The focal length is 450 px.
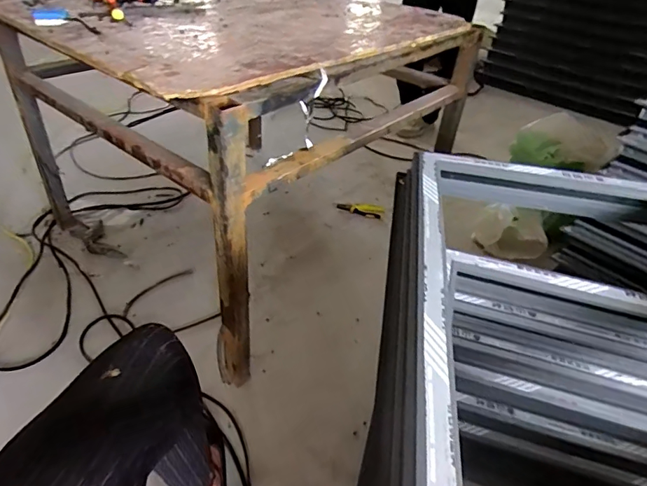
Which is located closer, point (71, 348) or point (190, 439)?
point (190, 439)

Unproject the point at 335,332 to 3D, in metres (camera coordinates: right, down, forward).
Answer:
(0.033, 0.251, 1.272)

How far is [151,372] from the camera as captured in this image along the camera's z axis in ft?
1.855

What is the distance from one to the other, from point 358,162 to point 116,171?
1.065 metres

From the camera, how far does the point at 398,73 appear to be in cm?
148.2

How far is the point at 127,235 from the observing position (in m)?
1.523

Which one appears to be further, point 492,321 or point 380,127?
point 380,127

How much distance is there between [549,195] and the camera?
87.8 cm

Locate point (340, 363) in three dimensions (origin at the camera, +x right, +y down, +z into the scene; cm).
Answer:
(4.3, 31.3, 119.1)

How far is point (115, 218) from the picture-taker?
157.8 centimetres

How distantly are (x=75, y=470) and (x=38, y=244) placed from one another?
3.784 ft

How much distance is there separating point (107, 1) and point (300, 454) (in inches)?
45.64

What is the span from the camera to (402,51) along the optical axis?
1054 millimetres

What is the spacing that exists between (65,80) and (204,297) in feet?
5.044

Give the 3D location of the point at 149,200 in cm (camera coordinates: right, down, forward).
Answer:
(-66.6, -16.2, 168.8)

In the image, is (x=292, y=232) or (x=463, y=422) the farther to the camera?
(x=292, y=232)

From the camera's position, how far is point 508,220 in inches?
63.16

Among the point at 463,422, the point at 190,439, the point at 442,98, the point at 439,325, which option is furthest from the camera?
the point at 442,98

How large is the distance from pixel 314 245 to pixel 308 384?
68.4 cm

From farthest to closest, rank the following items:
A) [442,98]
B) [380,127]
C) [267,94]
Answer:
[442,98]
[380,127]
[267,94]

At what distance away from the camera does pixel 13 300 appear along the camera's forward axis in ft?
4.136

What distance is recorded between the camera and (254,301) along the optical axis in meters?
1.407

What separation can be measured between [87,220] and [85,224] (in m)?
0.055
